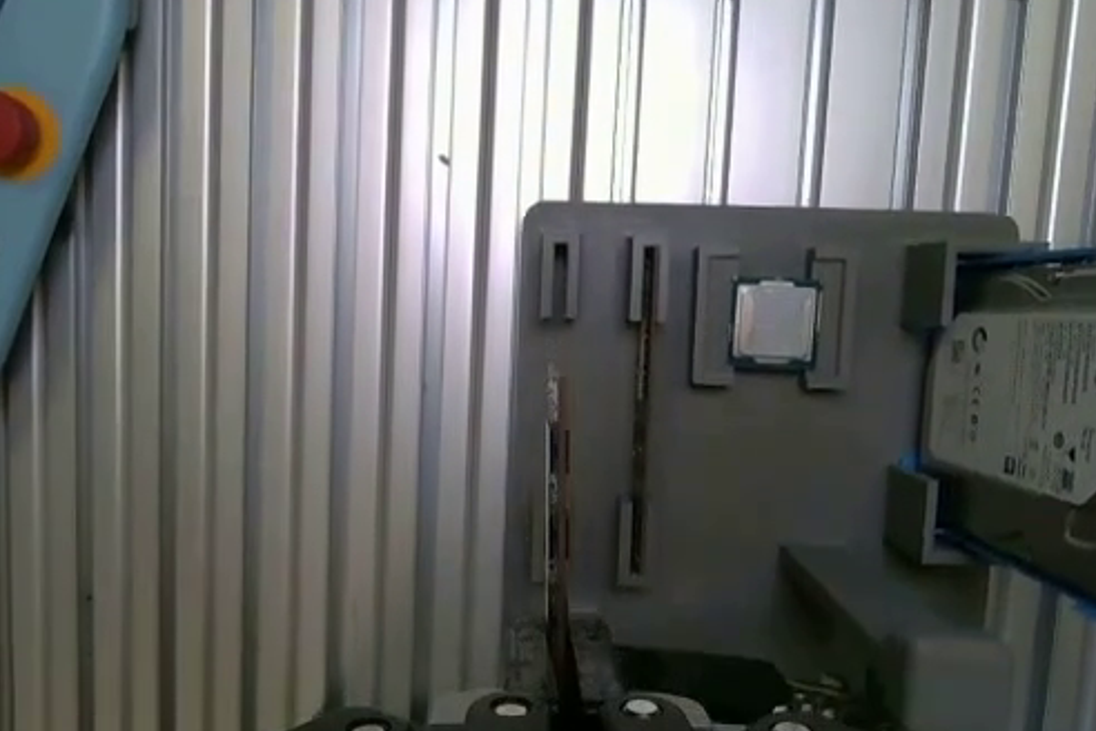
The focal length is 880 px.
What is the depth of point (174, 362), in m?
0.395
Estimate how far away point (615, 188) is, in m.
0.376
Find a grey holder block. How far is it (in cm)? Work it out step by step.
Pixel: (914, 495)
Edges: (927, 478), (927, 564)
Size in pixels = 564 - 478 = 86 px
Real size ≈ 3.4 cm
Distance = focal length * real size / size in pixels = 880 * 3.4 / 86 = 34.8 cm
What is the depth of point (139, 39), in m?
0.381
